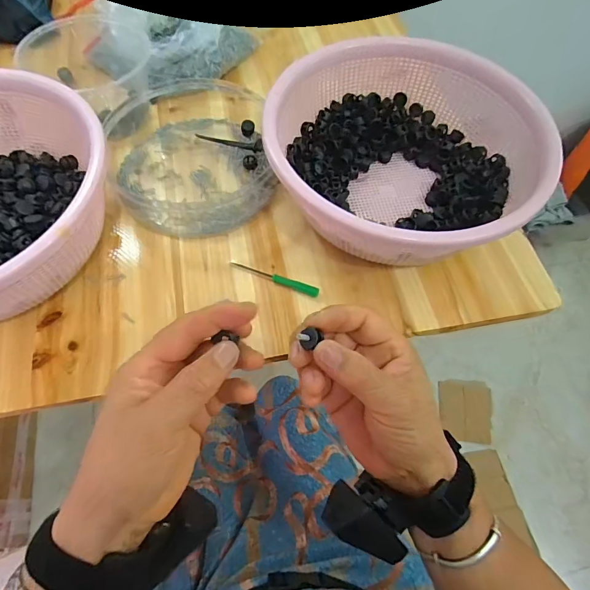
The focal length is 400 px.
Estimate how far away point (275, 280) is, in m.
0.413
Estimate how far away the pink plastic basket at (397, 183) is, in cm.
41.5
